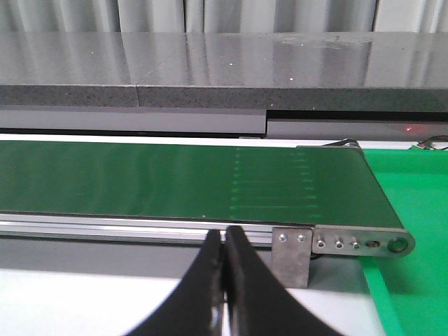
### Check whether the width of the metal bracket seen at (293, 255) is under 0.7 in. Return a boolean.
false

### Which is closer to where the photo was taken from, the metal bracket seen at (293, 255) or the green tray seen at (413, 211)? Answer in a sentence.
Of the green tray seen at (413, 211) and the metal bracket seen at (293, 255), the one nearer the lens is the metal bracket.

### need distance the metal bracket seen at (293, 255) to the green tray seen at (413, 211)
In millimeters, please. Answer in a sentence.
From the metal bracket seen at (293, 255) to the green tray seen at (413, 211) it is 200 mm.

